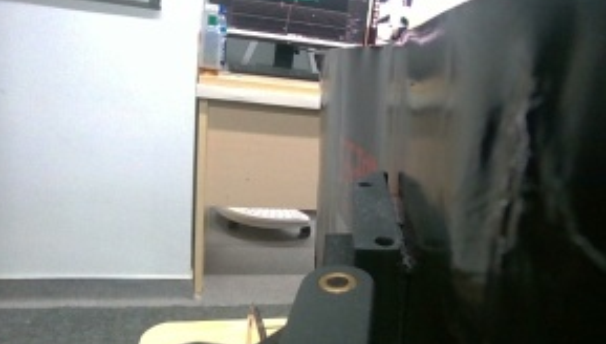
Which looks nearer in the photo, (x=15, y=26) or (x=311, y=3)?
(x=15, y=26)

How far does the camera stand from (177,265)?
154.6 centimetres

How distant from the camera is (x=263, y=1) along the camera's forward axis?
5.603ft

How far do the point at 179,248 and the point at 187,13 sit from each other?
72.7cm

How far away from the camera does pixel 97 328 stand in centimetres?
138.6

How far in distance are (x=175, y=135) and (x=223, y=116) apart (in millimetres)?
153

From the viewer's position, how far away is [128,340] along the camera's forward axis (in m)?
1.340

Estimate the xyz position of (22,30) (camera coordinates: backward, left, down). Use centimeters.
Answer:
(-128.4, 73.0, -37.0)

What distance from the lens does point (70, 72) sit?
1329mm

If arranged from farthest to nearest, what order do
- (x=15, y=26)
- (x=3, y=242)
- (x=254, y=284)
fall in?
(x=254, y=284) > (x=3, y=242) > (x=15, y=26)

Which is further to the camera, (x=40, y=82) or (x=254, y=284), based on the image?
(x=254, y=284)

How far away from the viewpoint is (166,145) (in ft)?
4.679

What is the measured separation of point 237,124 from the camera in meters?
1.458

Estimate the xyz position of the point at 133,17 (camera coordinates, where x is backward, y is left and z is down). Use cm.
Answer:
(-131.1, 45.9, -42.1)

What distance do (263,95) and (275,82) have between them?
15.3cm

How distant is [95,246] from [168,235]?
218mm

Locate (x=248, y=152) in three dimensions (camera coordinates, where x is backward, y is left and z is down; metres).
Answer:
(-1.492, 0.170, -0.063)

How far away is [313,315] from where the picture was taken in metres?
0.064

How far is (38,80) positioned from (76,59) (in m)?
0.116

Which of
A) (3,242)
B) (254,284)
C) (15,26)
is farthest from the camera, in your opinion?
(254,284)

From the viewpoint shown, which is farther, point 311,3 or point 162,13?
point 311,3

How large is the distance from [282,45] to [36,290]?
1177 mm

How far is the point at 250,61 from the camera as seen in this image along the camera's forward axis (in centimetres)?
181.6
